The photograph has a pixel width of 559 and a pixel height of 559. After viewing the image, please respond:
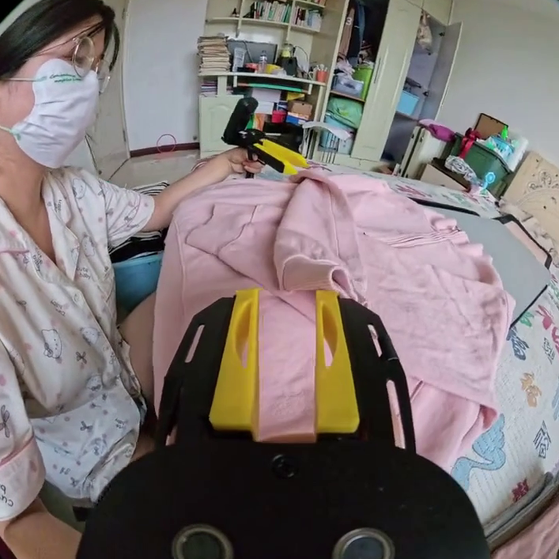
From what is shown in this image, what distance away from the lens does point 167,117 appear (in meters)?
2.38

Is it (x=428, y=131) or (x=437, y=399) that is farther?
(x=428, y=131)

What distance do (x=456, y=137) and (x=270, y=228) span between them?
2706mm

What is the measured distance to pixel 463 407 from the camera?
197 mm

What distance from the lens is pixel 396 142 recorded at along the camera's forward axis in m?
2.78

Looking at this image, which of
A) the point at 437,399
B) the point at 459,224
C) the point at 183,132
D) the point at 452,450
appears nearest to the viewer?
the point at 452,450

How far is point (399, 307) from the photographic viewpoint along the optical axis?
307 millimetres

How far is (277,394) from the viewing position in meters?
0.22

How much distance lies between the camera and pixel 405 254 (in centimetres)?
40.6

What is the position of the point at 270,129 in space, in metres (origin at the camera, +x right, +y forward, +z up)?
(-0.132, 2.643, 2.006)

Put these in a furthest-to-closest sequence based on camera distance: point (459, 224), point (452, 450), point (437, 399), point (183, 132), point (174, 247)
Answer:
point (183, 132) → point (459, 224) → point (174, 247) → point (437, 399) → point (452, 450)

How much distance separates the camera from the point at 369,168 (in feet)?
9.30

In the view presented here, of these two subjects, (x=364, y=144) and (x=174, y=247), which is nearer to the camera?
(x=174, y=247)

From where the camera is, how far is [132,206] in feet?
1.48

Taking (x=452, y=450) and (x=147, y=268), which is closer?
(x=452, y=450)

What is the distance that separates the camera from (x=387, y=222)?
52.3 centimetres

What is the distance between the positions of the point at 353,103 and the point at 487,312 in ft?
9.95

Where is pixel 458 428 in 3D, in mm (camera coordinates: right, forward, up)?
(221, 181, -179)

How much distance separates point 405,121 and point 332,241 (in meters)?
3.55

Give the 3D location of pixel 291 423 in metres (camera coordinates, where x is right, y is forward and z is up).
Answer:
(0.011, 0.196, -0.143)

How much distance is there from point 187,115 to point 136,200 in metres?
2.96

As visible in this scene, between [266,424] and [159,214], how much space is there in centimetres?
53.9

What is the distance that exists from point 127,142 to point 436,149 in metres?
3.94
